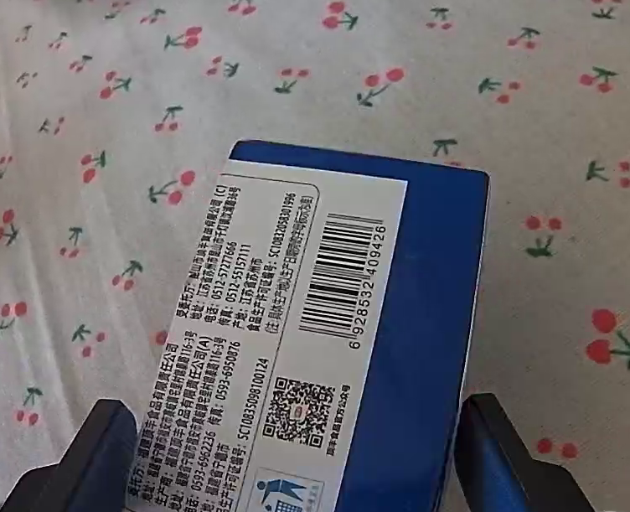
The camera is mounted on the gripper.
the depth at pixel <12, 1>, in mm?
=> Looks like 300 mm.
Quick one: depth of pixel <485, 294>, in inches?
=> About 6.0 in from the camera.
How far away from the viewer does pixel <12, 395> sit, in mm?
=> Estimated at 182 mm.
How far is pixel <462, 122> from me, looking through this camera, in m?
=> Around 0.177 m.
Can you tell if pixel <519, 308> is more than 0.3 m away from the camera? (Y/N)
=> N
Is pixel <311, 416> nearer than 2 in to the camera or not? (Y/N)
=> N
